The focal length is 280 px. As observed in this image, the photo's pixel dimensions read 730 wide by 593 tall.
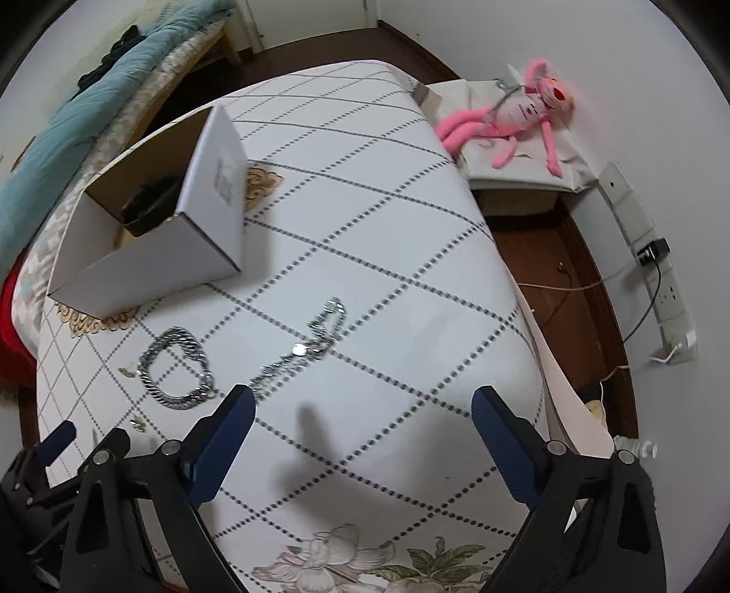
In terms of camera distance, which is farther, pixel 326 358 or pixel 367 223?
pixel 367 223

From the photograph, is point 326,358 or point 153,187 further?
point 153,187

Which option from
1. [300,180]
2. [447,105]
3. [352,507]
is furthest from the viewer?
[447,105]

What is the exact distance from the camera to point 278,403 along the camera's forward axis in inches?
6.02

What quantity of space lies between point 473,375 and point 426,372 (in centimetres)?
2.7

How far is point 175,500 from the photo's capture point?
1.74 inches

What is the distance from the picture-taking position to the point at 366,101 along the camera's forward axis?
23.4cm

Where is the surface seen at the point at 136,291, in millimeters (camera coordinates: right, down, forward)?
(-173, -14, 163)

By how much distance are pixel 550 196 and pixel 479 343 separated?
0.628 metres

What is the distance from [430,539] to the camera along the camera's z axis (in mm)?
119

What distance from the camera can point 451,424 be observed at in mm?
140

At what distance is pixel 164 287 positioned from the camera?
171 mm

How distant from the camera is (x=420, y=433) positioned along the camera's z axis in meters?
0.141

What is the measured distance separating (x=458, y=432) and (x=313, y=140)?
254mm

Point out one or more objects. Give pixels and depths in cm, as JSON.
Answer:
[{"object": "pink plush toy", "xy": [510, 119], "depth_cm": 49.3}]

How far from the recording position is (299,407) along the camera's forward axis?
151 millimetres

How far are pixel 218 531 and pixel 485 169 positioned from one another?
674 mm

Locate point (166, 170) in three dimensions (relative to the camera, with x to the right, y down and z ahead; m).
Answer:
(-0.182, -0.129, 0.189)
